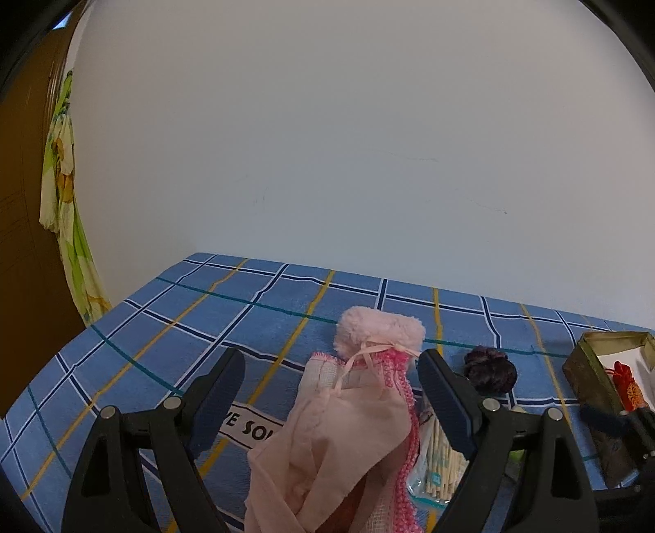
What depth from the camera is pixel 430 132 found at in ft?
0.829

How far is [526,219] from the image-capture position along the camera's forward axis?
0.260 meters

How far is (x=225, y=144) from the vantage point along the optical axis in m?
0.325

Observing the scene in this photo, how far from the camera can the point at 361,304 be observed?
1.006 feet

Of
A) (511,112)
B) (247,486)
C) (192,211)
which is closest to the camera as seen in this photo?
(247,486)

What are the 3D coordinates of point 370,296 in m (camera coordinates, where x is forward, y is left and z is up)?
(0.322, -0.050, -0.021)

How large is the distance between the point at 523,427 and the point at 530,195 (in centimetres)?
32.1

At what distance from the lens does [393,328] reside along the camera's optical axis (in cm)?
19.1

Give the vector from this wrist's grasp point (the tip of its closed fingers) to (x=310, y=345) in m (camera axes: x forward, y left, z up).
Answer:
(0.113, 0.020, -0.030)

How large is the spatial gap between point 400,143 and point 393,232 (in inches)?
4.72

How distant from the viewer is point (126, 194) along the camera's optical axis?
430 mm

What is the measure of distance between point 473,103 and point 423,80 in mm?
67

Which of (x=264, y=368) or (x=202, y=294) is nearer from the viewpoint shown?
(x=264, y=368)

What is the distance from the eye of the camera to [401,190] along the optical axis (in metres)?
0.299

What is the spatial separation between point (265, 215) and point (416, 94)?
0.274 metres

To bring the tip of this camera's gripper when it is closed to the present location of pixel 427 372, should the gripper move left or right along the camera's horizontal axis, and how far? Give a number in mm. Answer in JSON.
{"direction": "right", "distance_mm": 41}

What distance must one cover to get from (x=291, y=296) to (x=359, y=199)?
0.504 feet

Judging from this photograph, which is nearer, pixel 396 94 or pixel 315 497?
pixel 315 497

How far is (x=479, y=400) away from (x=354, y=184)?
0.294 m

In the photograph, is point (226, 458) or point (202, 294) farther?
point (202, 294)

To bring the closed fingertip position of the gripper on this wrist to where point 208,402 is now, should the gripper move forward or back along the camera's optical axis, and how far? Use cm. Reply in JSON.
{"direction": "back", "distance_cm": 6.0}

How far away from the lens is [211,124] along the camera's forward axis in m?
0.312

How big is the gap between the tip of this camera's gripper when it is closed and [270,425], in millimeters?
95

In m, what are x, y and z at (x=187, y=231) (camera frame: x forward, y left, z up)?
(0.423, 0.275, 0.093)

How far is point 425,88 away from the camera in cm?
22.5

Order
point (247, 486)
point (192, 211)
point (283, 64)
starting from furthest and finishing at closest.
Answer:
point (192, 211) → point (283, 64) → point (247, 486)

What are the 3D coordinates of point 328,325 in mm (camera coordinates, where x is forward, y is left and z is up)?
(270, 3, -49)
